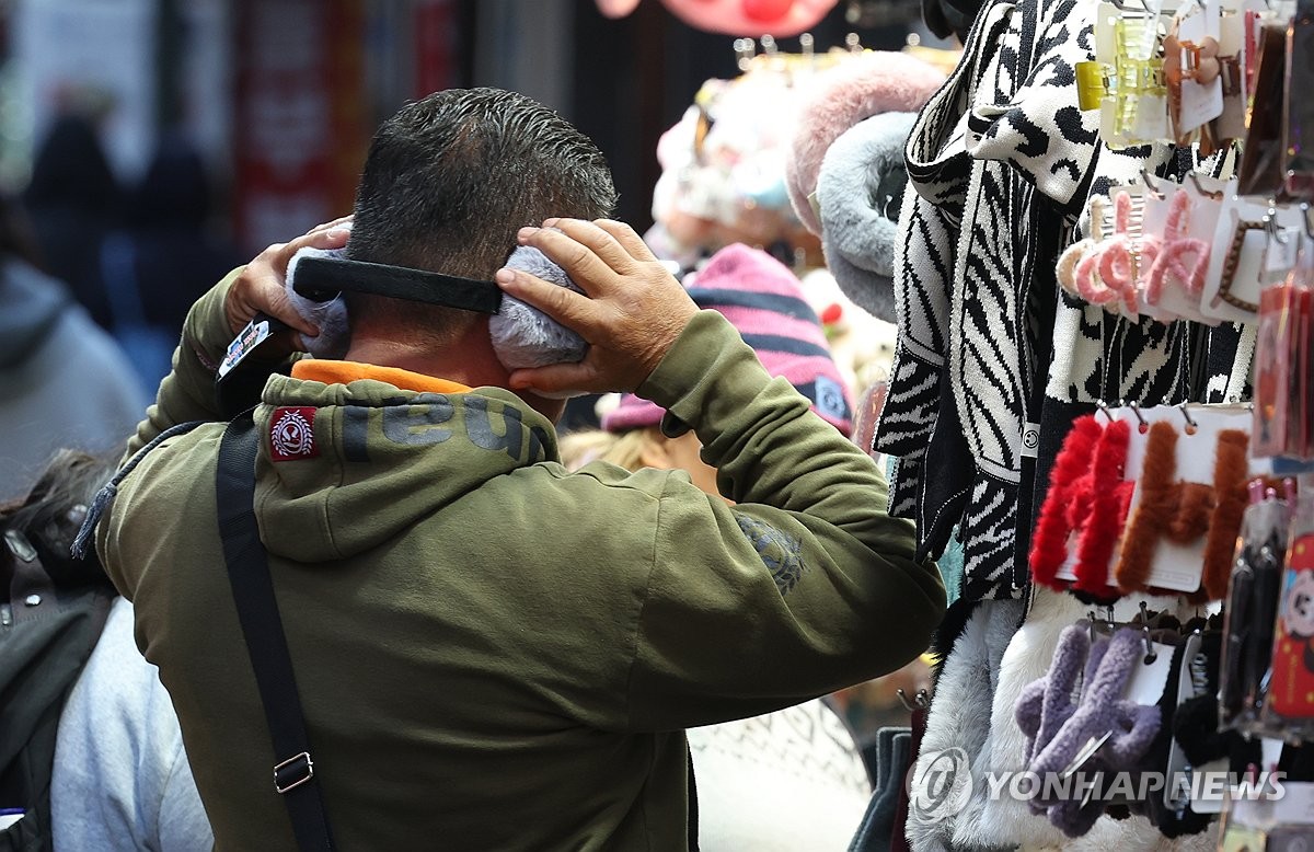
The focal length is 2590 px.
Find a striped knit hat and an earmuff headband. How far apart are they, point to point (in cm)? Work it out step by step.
Striped knit hat: pixel (762, 330), depth: about 237.1 cm
Earmuff headband: pixel (393, 283), depth: about 162.5 cm
Difference across the image: about 26.2 cm
Depth difference = 237.1 - 162.5 = 74.6 cm
Total distance = sqrt(difference across the image^2 + depth difference^2) = sqrt(26.2^2 + 74.6^2) = 79.1 cm
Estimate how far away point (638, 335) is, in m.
1.659
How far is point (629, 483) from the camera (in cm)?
162.6
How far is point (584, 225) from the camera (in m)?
1.650
